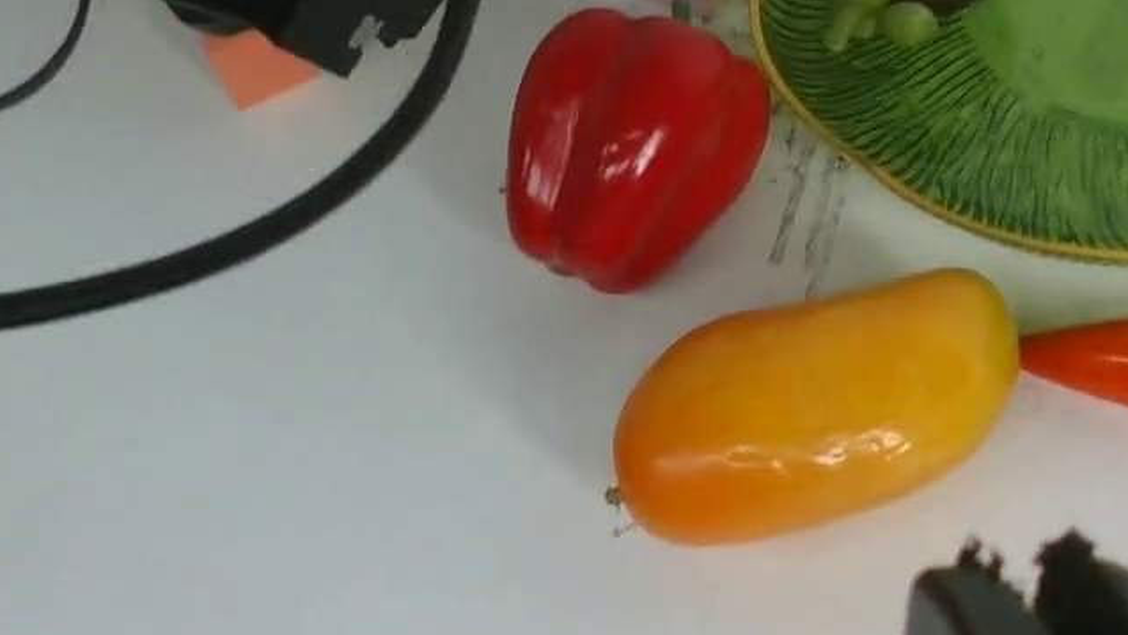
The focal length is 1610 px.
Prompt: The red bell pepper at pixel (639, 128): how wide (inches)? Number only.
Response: 2.9

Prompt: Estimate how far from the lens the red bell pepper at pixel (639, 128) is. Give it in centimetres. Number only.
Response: 48.6

